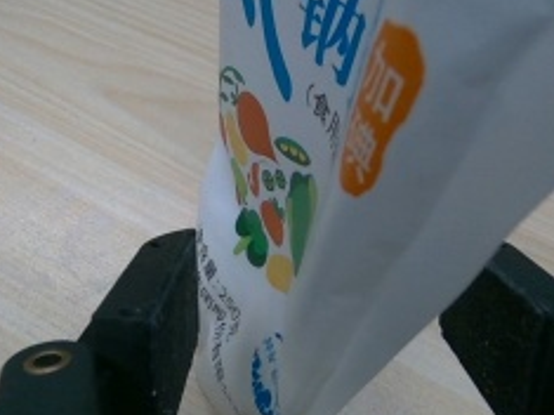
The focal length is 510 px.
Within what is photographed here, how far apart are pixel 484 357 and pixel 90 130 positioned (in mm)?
172

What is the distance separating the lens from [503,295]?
0.080 meters

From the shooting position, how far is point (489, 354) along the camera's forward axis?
84mm

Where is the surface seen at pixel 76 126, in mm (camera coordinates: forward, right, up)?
(207, -80, 32)

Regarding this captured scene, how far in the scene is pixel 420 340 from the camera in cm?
16.6

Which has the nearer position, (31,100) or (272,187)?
(272,187)

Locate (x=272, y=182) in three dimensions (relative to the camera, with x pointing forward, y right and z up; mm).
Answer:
(90, -1, 4)

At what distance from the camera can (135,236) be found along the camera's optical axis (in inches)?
6.91

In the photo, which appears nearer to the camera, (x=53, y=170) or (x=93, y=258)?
(x=93, y=258)

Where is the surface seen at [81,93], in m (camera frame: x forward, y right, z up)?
(0.220, -0.083, 0.048)

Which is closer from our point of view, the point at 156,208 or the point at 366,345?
the point at 366,345

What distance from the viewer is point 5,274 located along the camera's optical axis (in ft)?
0.522

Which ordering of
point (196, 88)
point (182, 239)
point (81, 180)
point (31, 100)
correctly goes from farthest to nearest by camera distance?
point (196, 88), point (31, 100), point (81, 180), point (182, 239)

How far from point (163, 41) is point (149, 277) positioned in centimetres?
20.1

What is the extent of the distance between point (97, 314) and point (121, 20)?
0.227 meters

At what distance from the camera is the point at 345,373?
0.274ft

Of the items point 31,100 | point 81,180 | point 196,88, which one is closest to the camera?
point 81,180

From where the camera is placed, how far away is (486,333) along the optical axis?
0.084 metres

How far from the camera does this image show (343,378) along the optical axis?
3.32 inches

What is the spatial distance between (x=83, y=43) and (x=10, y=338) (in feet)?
0.496

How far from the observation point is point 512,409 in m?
0.077

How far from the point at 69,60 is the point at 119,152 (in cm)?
6.5

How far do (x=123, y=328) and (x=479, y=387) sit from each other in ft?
0.199
